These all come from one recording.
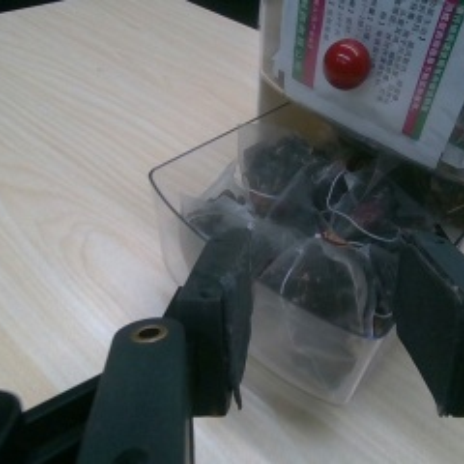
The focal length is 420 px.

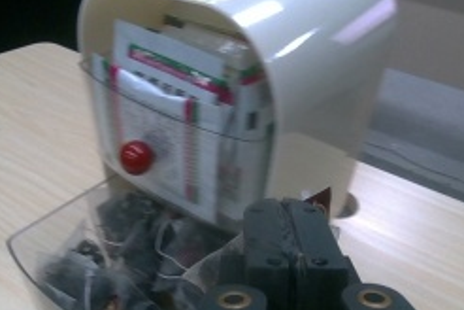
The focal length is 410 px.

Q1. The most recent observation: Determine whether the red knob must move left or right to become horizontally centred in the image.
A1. Right

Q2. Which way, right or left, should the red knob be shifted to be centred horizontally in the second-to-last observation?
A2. Left

